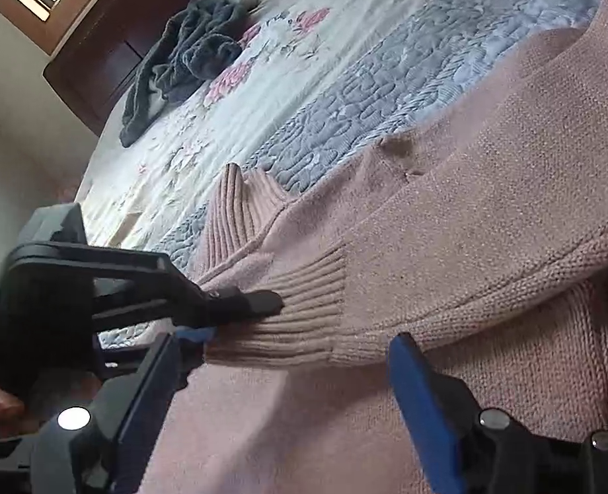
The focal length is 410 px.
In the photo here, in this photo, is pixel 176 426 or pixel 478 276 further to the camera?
pixel 176 426

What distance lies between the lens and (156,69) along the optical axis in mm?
1103

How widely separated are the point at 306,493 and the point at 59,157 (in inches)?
92.27

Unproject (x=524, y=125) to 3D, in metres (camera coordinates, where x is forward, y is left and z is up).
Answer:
(0.155, -0.098, 0.053)

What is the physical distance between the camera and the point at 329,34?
1.890 ft

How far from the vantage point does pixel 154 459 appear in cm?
26.4

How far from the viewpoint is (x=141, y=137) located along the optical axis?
1.143 metres

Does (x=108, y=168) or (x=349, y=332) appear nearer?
(x=349, y=332)

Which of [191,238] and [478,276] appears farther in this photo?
[191,238]

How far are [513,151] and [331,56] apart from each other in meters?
0.417

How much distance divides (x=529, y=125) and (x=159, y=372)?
171 millimetres

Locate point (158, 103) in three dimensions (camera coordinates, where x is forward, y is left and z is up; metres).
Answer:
(1.136, 0.445, 0.443)

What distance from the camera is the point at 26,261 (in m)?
0.145

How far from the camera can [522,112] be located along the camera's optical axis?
0.159 m

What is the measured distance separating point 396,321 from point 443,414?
3.23 inches

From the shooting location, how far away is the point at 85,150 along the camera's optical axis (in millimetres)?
1914

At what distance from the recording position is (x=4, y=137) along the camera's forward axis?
5.950ft
